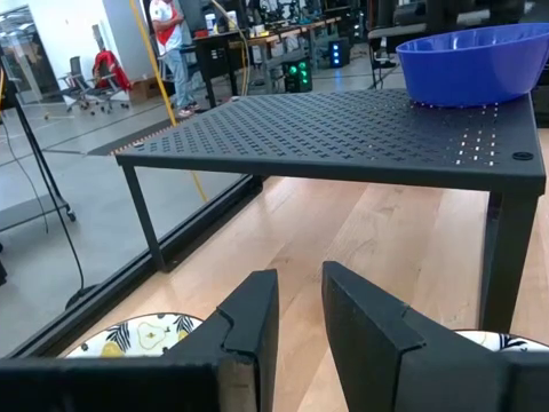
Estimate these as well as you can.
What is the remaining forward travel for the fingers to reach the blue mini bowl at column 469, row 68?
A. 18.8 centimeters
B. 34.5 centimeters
A
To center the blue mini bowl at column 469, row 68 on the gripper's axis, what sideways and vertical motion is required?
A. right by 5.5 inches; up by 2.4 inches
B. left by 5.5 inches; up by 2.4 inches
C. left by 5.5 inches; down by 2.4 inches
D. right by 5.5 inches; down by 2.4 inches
A
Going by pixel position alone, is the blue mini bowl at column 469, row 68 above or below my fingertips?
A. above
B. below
A
